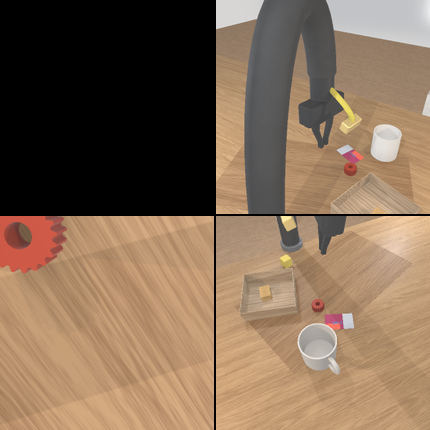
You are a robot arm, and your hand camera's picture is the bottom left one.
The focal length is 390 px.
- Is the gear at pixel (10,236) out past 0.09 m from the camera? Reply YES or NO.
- YES.
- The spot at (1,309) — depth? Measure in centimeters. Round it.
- 26 cm.
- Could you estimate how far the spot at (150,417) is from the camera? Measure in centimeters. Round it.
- 27 cm.
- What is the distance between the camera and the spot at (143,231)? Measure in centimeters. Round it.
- 23 cm.
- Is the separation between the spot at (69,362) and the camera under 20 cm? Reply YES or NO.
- NO.
